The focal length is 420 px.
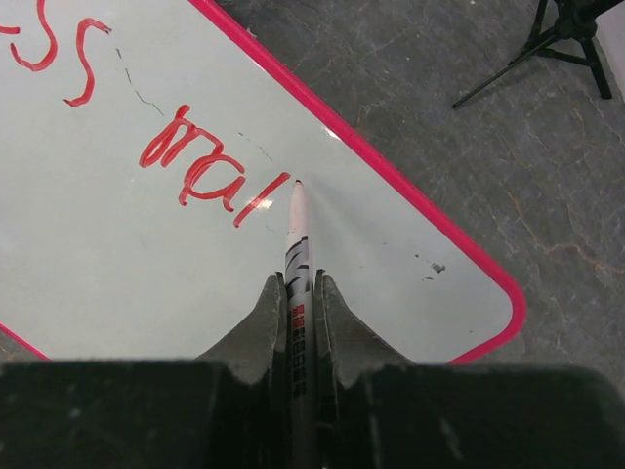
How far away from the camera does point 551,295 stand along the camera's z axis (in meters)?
0.445

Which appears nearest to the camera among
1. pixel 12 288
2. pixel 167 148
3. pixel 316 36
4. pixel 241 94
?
pixel 241 94

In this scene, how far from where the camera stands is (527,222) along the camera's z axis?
44.0 cm

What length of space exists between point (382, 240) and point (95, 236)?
0.167m

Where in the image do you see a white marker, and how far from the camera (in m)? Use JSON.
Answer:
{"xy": [298, 244], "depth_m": 0.150}

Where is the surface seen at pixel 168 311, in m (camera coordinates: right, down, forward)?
(-0.089, 0.048, 0.261)

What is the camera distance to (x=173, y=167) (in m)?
0.211

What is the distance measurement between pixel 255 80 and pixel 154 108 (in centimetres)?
5.3

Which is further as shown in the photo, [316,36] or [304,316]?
[316,36]

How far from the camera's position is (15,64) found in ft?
0.665

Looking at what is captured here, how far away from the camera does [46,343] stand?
31.2cm

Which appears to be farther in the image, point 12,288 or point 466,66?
point 466,66

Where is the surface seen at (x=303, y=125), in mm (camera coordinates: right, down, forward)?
(-4, -48, 185)

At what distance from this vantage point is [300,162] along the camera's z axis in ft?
0.634

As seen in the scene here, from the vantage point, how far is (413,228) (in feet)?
0.636

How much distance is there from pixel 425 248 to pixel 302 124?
8.0 centimetres

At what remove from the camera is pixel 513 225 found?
0.436m

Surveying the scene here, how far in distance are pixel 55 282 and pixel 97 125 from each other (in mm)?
126
